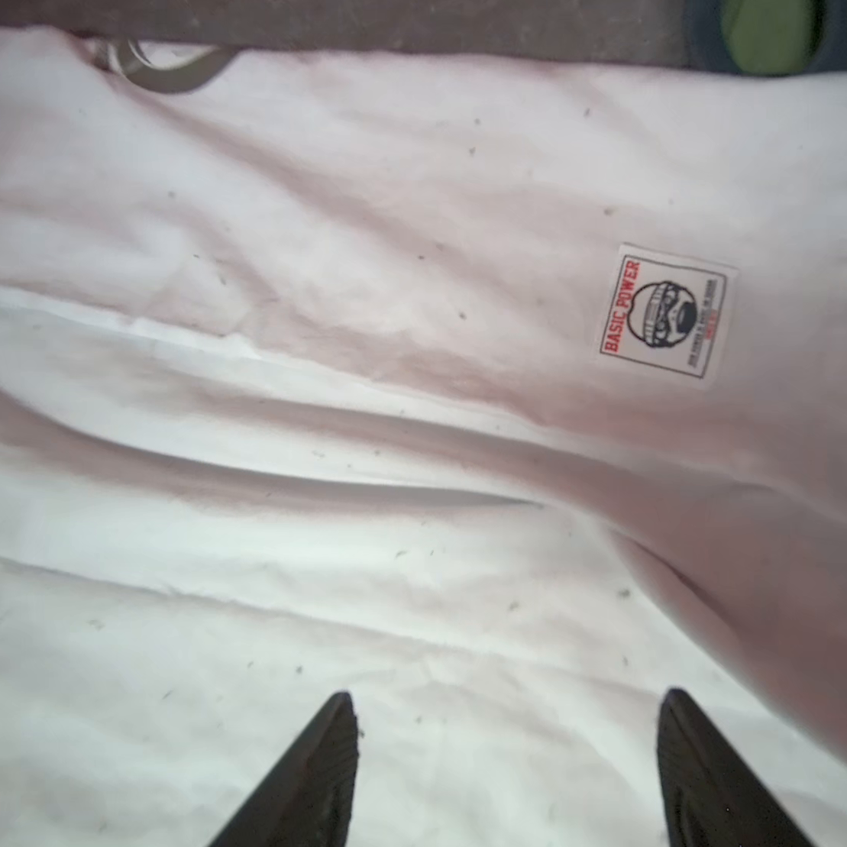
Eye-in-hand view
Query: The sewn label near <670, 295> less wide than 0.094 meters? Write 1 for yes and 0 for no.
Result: 1
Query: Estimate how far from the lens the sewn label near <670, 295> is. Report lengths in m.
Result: The depth is 0.179 meters.
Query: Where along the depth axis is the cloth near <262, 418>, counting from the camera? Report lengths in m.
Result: It's 0.208 meters away.
